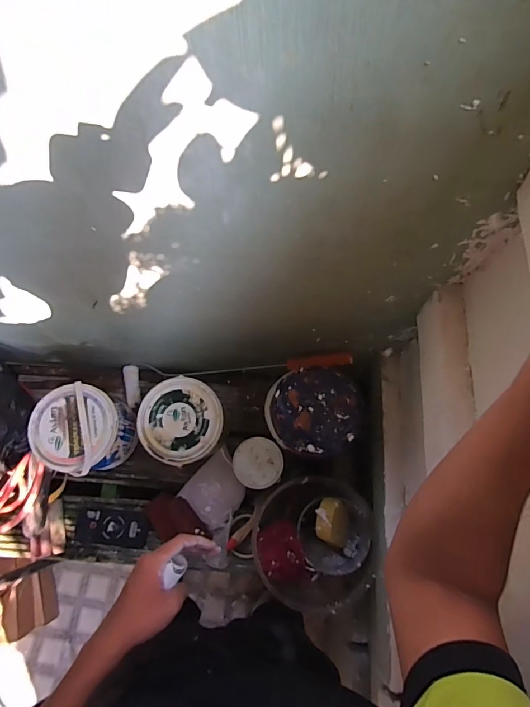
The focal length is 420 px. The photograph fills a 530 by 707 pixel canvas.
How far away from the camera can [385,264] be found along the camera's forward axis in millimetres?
585

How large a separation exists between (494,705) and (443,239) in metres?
0.447

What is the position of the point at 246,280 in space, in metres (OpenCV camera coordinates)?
(-0.030, -0.117, 0.674)

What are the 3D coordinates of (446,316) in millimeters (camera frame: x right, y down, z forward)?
(260, -52, 599)

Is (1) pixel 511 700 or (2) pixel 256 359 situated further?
(2) pixel 256 359

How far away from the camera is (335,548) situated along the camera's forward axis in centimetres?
89.8

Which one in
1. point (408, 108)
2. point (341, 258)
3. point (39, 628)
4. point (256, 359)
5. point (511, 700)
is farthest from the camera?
point (39, 628)

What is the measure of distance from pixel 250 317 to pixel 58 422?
1.493 feet

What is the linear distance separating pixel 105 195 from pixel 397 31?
340 millimetres

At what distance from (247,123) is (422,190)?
0.197 metres

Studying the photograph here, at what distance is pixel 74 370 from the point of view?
1.075 meters

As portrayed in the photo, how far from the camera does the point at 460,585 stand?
0.319 meters

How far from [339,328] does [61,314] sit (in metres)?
0.537

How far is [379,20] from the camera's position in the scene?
0.959 feet

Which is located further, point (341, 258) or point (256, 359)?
point (256, 359)

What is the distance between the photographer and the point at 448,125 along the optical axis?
1.210 ft

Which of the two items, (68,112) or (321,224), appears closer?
(68,112)

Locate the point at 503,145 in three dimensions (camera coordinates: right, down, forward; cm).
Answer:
(21.8, -19.0, 38.4)

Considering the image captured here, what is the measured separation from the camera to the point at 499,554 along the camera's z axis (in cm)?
32.2

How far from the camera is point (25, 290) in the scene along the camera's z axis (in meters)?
0.728

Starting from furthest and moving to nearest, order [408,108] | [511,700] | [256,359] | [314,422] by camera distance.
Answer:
1. [256,359]
2. [314,422]
3. [408,108]
4. [511,700]

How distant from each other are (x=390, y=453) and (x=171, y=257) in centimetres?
54.1

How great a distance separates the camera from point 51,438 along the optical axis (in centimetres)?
86.2
